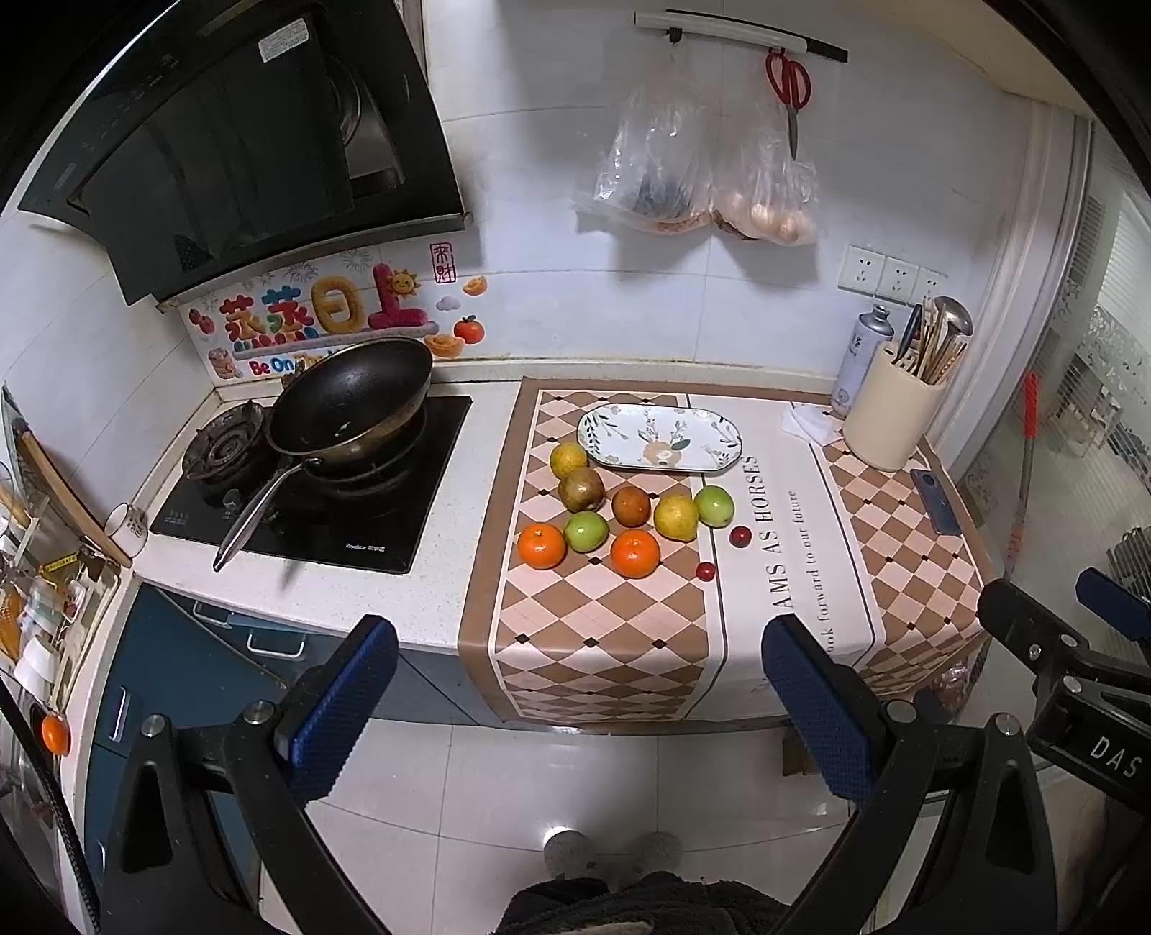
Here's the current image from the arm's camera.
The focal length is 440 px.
* **range the dark stovetop seen at x=378, y=534 to the oval plate seen at x=641, y=436:** 461mm
* **Distance (the green apple seen at x=713, y=501, the yellow fruit seen at x=677, y=517):** 65mm
* **the yellow fruit seen at x=677, y=517 aperture needed:** 62mm
* **further back: the yellow fruit seen at x=677, y=517 or the oval plate:** the oval plate
